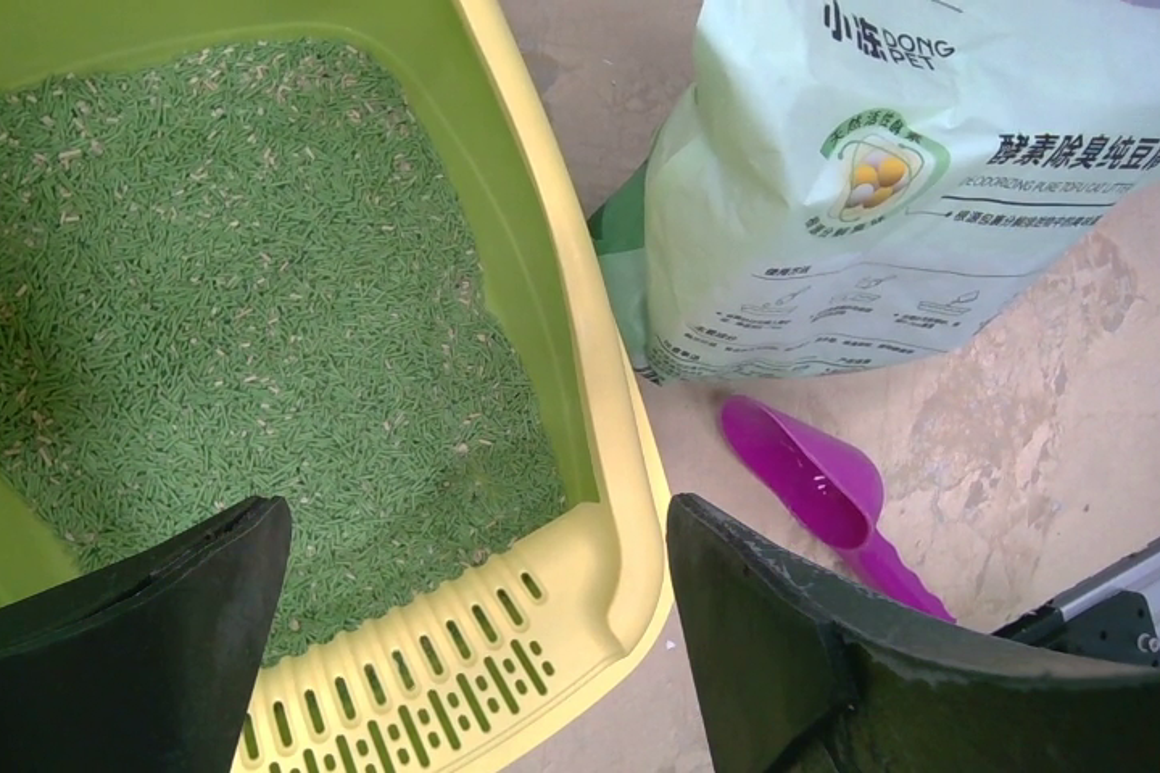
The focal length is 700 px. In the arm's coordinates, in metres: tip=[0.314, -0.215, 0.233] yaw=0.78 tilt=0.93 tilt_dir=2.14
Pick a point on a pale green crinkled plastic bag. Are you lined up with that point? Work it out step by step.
Pale green crinkled plastic bag: at (901, 145)
Where the gripper would land if lowered vertically: (380, 472)
Error right in the image: about 0.134 m
Error up in the image: about 0.105 m
Image right, in the arm's axes = (cos(yaw), sin(yaw)) = (cos(0.78), sin(0.78)) = (0.711, 0.703)
Image up, in the arm's axes = (-sin(yaw), cos(yaw)) = (-0.703, 0.711)
Move = error right * image right + error up * image up = 0.134 * (0.711, 0.703) + 0.105 * (-0.703, 0.711) = (0.021, 0.169) m
Goal = tip + move = (0.314, -0.215) + (0.021, 0.169) = (0.335, -0.046) m
Length of the move = sqrt(0.021^2 + 0.169^2) = 0.170 m
Lined up (within 0.02 m)? 0.170 >= 0.02, so no
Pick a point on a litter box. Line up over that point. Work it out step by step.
Litter box: at (437, 691)
Where the gripper would land if lowered vertically: (380, 472)
Error right in the image: about 0.017 m
Error up in the image: about -0.083 m
Image right, in the arm's axes = (cos(yaw), sin(yaw)) = (cos(0.78), sin(0.78)) = (0.711, 0.703)
Image up, in the arm's axes = (-sin(yaw), cos(yaw)) = (-0.703, 0.711)
Move = error right * image right + error up * image up = 0.017 * (0.711, 0.703) + (-0.083) * (-0.703, 0.711) = (0.070, -0.047) m
Goal = tip + move = (0.314, -0.215) + (0.070, -0.047) = (0.384, -0.262) m
Length of the move = sqrt(0.070^2 + (-0.047)^2) = 0.084 m
Already lined up (within 0.02 m)? 0.084 >= 0.02, so no
